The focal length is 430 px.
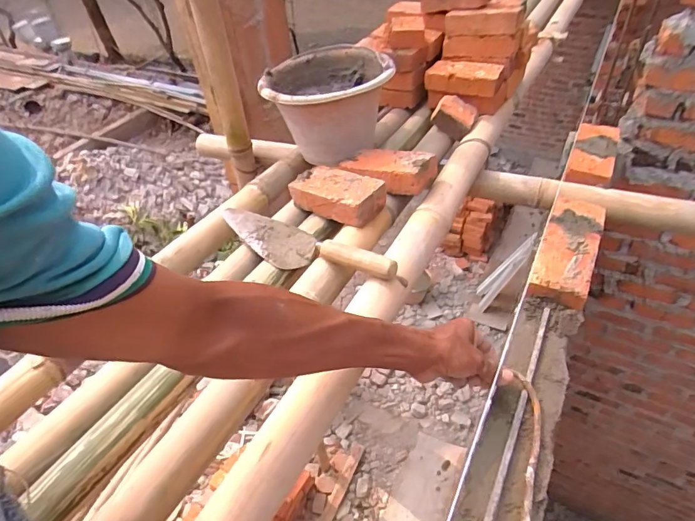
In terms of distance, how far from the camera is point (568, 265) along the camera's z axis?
65.5 centimetres

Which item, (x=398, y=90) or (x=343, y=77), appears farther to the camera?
(x=398, y=90)

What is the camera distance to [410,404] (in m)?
2.630

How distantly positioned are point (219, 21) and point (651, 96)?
3.020 ft

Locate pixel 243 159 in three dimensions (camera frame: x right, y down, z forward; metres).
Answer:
(-0.260, -0.251, 1.081)

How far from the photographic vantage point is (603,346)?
4.548 ft

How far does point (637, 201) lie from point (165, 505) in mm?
845

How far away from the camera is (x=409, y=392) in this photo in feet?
8.839

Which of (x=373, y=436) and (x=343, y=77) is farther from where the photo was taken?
(x=373, y=436)

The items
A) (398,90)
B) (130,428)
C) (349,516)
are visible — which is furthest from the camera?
(349,516)

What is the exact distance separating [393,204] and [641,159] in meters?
0.672

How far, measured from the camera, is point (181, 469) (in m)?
0.446

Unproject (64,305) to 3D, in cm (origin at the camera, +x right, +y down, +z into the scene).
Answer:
(-12.7, 2.0, 19.5)

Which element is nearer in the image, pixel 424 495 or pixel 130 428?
pixel 130 428

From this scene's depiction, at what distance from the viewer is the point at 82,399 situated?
523mm

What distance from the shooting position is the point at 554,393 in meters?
0.545

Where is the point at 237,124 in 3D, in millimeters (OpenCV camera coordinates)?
(-255, -315, 1005)

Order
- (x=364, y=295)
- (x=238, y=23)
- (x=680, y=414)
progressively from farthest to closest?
(x=680, y=414)
(x=238, y=23)
(x=364, y=295)

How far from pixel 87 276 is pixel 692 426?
1.834m

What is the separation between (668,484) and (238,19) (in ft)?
7.297

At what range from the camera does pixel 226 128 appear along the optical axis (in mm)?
1035

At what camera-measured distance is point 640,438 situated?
157.6 cm

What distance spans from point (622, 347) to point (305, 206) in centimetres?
117.1
